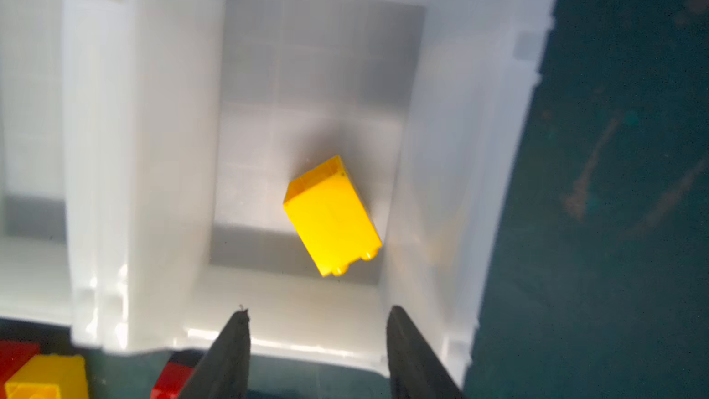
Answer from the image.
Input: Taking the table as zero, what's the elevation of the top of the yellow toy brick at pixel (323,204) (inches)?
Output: 1.4
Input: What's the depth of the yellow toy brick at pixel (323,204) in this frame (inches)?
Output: 5.5
